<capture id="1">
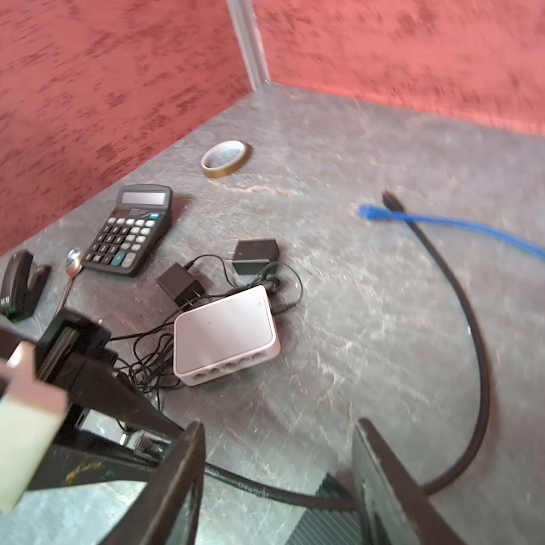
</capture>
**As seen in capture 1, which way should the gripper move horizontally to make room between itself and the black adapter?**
right

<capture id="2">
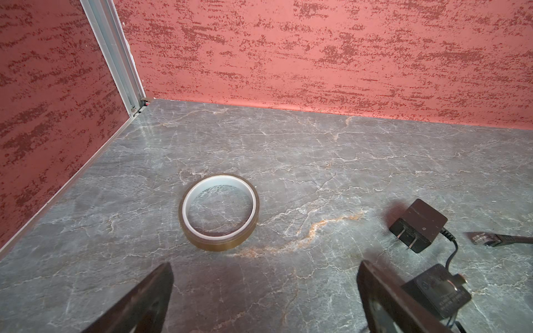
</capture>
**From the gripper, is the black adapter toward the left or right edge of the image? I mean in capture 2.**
right

